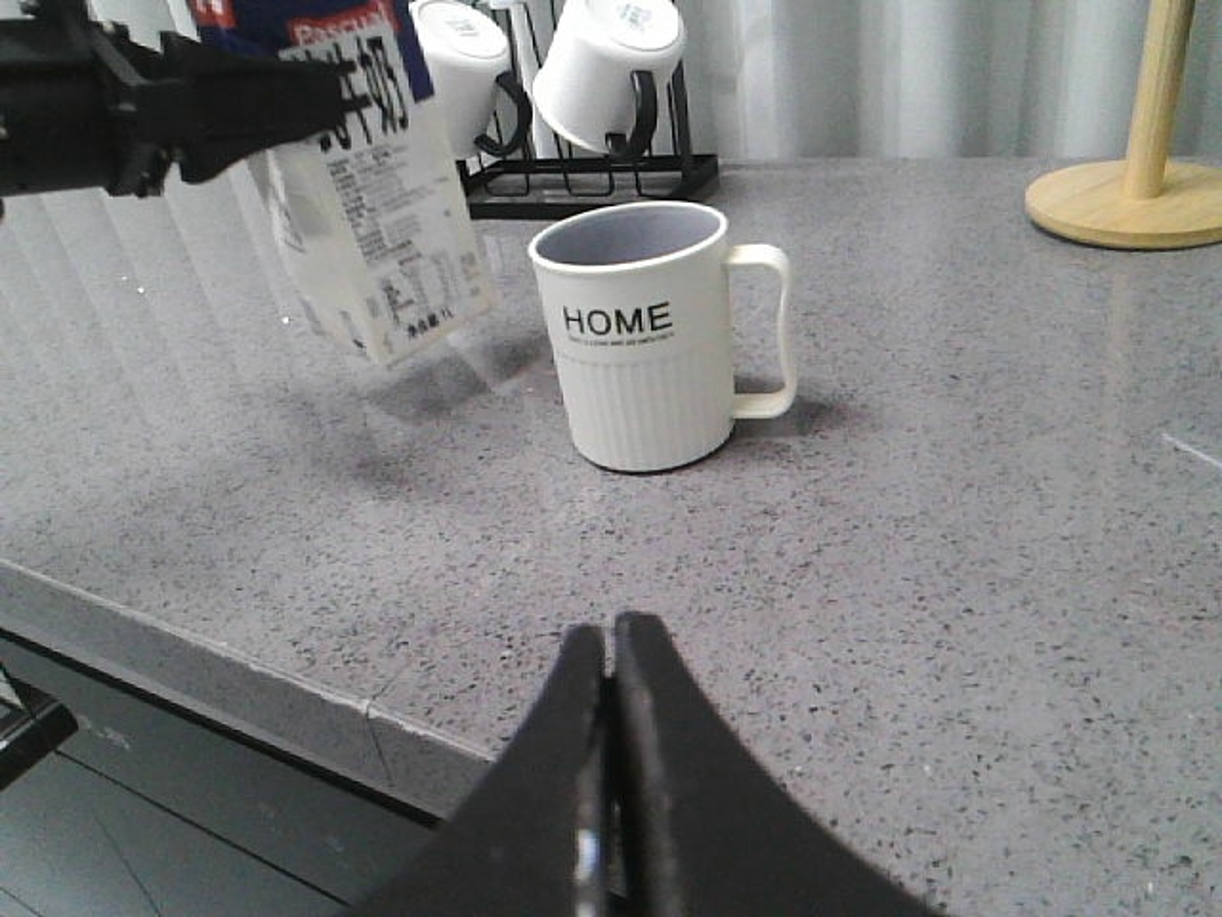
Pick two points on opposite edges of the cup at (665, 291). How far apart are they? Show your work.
Actual span: about 11.0 cm
Edges: (644, 202), (705, 457)
Span in pixels = sqrt((705 - 644)^2 + (457 - 202)^2) = 262 px
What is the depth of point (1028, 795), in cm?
23.5
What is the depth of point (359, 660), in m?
0.321
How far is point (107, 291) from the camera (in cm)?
78.5
